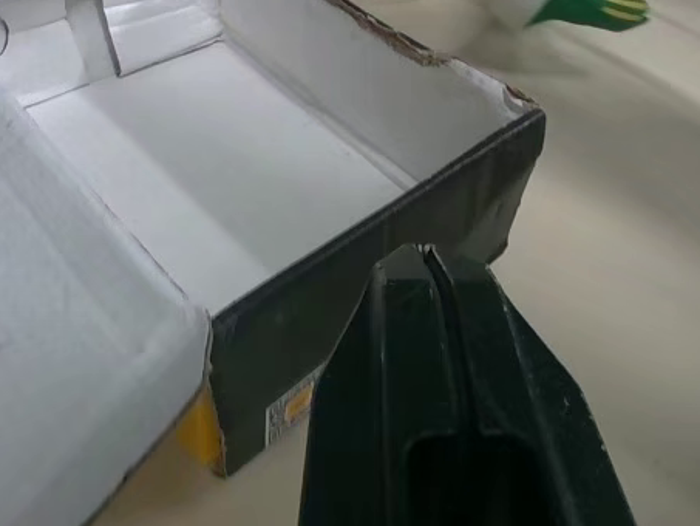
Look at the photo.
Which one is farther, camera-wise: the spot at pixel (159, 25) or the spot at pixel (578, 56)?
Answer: spot at pixel (578, 56)
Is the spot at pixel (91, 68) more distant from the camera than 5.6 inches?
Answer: yes
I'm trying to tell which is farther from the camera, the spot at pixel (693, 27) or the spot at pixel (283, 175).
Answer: spot at pixel (693, 27)
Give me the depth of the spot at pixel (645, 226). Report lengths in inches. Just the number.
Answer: 10.1
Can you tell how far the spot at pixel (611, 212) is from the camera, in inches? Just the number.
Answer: 10.2
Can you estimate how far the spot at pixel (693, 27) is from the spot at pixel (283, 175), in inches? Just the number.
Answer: 12.5
